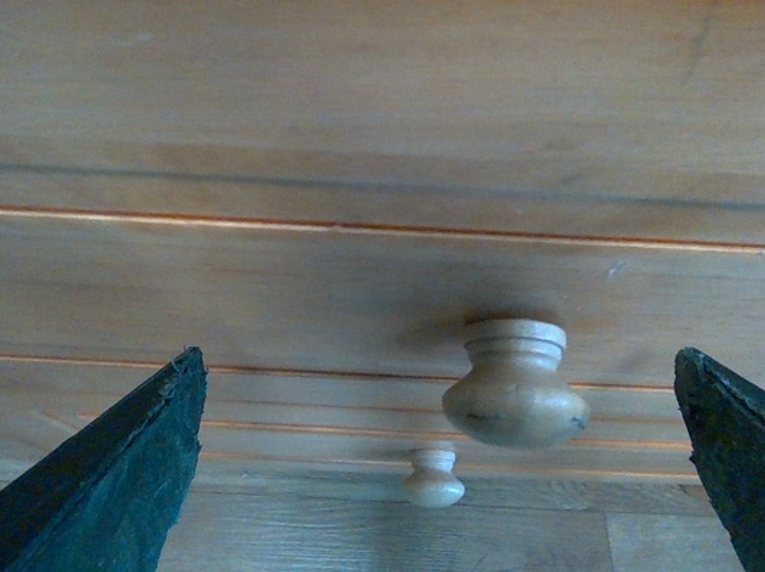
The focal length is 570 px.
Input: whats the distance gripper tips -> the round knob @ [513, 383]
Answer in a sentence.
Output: Measured at the fingertips, my distance to the round knob @ [513, 383] is 1.6 centimeters.
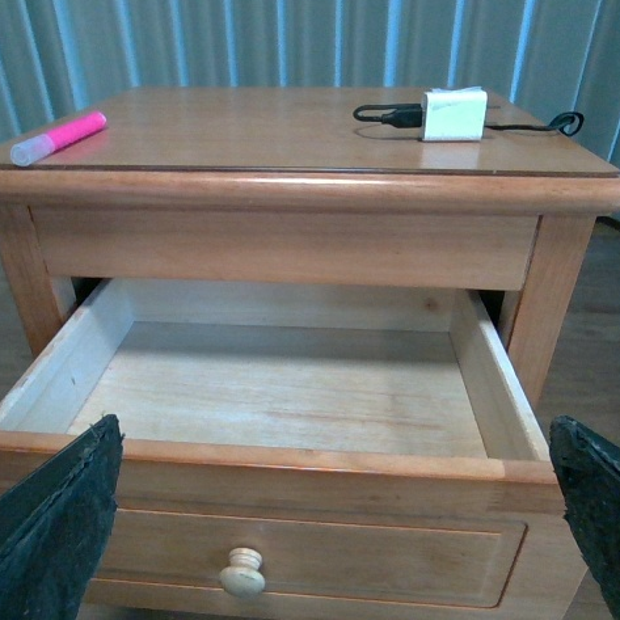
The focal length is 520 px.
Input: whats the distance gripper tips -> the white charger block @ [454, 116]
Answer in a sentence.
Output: Measured at the fingertips, my distance to the white charger block @ [454, 116] is 37.9 centimeters.
